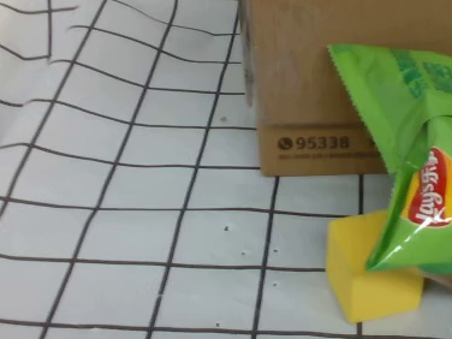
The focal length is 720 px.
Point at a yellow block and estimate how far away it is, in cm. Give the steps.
Position in the image: (369, 295)
Edges: (360, 215), (384, 315)
Span in pixels = sqrt((384 - 360)^2 + (315 - 215)^2) = 103 px
True span: about 4.9 cm
Distance from the camera = focal length * true span / span in pixels = 720 * 4.9 / 103 = 34.3 cm
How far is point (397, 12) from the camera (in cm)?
34.8
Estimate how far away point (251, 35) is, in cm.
35.8
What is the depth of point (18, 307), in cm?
35.1
